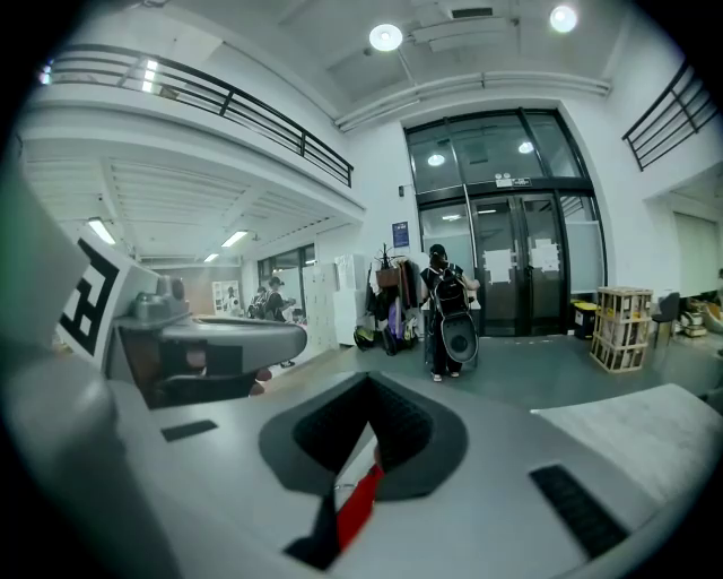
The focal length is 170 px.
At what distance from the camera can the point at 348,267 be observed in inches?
118.87

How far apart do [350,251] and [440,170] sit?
93.06 inches

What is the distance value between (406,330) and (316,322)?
5.899 feet

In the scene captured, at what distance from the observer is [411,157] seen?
115.96 inches

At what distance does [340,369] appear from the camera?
7.188 ft

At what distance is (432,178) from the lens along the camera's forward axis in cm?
282.4

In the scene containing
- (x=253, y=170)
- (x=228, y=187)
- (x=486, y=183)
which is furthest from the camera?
(x=486, y=183)

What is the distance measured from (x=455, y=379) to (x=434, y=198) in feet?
9.395

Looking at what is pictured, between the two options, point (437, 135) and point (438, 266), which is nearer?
point (438, 266)

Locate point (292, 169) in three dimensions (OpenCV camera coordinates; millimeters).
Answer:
(-939, -1453, 1734)

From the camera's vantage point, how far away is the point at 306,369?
2.330m

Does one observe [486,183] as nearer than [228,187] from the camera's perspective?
No

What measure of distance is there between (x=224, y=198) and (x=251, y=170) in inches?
45.16

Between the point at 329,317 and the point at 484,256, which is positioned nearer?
the point at 484,256

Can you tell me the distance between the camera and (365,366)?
7.063ft

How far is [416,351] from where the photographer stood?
2.474 m

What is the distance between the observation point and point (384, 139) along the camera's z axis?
2.866 meters

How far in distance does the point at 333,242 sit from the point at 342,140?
93.60 inches

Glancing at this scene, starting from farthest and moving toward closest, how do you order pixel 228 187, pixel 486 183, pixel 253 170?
pixel 486 183, pixel 228 187, pixel 253 170

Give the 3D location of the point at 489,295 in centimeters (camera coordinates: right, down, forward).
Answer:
(203.1, 12.6, 253.5)

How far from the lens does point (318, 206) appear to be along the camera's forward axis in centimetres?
234.6

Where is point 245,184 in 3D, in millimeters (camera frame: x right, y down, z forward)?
(-1655, -1387, 1794)

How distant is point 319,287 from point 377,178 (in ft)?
8.016
